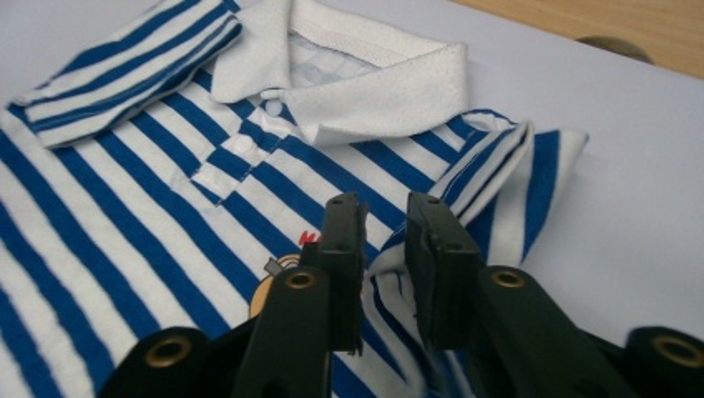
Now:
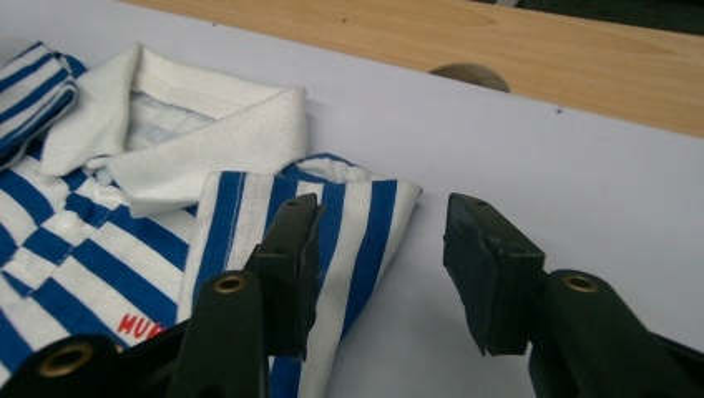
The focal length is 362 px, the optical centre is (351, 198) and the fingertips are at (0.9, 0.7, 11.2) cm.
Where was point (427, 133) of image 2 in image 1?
[582, 100]
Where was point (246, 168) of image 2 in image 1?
[415, 114]
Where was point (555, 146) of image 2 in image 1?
out of view
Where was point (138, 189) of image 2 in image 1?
[311, 122]
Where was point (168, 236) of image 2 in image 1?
[337, 168]
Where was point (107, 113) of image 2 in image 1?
[270, 49]
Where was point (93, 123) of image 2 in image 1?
[258, 58]
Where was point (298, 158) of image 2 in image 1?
[463, 110]
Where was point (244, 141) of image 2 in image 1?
[414, 89]
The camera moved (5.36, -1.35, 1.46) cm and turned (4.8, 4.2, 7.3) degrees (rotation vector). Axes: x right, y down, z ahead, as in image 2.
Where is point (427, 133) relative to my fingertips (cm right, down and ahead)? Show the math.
In image 1: (582, 100)
Lens distortion: small
Without the rotation = (582, 100) rotated by (-4.8, -4.2, -7.3) degrees = (531, 110)
Parallax in x = 531 − 427 = 104 px
Pixels from centre = 531 − 351 = 180 px
Depth = (focal length × move right − pixels from centre × move ahead) ÷ parallax = (362 × 5.36 − 180 × 1.46) ÷ 104 = (1940.32 − 262.8) ÷ 104 = 1677.52 ÷ 104 = 16.1 cm
Right of the camera = (x − centre x) × depth ÷ focal length = (427 − 351) × 16.1 ÷ 362 = 3.4 cm
Down from the camera = (y − centre y) × depth ÷ focal length = (133 − 198) × 16.1 ÷ 362 = -2.9 cm
Offset = (right, down, depth) − fingertips = (3.4, -2.9, 16.1) − (0.9, 0.7, 11.2) = (2.5, -3.6, 4.9) cm
Between the fingers? no
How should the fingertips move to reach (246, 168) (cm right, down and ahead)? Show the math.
In image 1: (415, 114)
Lens distortion: small
Without the rotation = (415, 114) rotated by (-4.8, -4.2, -7.3) degrees = (378, 140)
Parallax in x = 378 − 246 = 132 px
Pixels from centre = 378 − 351 = 27 px
Depth = (focal length × move right − pixels from centre × move ahead) ÷ parallax = (362 × 5.36 − 27 × 1.46) ÷ 132 = (1940.32 − 39.42) ÷ 132 = 1900.9 ÷ 132 = 14.4 cm
Right of the camera = (x − centre x) × depth ÷ focal length = (246 − 351) × 14.4 ÷ 362 = -4.2 cm
Down from the camera = (y − centre y) × depth ÷ focal length = (168 − 198) × 14.4 ÷ 362 = -1.2 cm
Offset = (right, down, depth) − fingertips = (-4.2, -1.2, 14.4) − (0.9, 0.7, 11.2) = (-5.1, -1.9, 3.2) cm
Between the fingers? no
